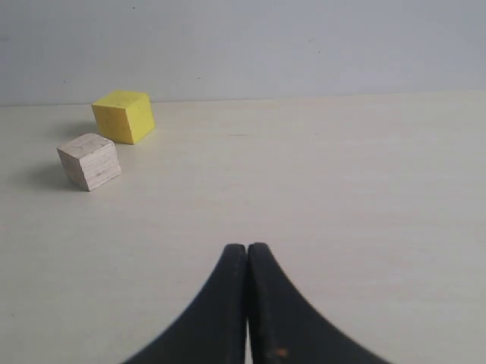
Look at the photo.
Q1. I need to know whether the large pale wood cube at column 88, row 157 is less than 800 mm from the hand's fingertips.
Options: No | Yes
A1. Yes

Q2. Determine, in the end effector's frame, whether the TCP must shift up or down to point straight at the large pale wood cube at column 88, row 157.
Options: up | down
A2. down

